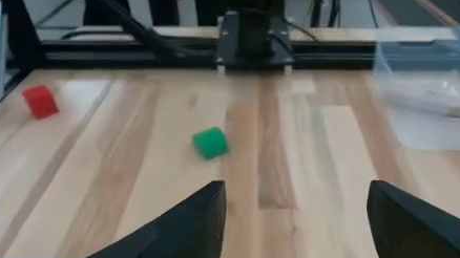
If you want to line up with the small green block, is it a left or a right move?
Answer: left
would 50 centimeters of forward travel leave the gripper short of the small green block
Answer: nope
